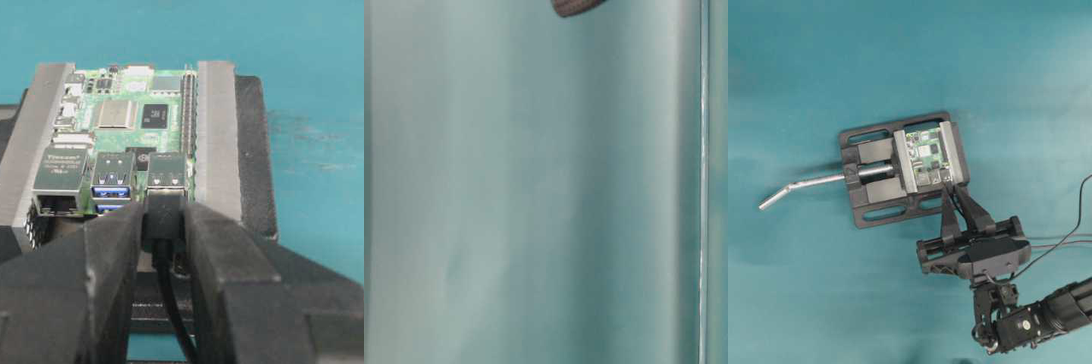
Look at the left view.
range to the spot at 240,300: 82 millimetres.
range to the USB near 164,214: 166 millimetres.
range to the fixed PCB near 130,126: 225 millimetres.
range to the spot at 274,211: 198 millimetres.
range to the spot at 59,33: 394 millimetres.
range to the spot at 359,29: 384 millimetres.
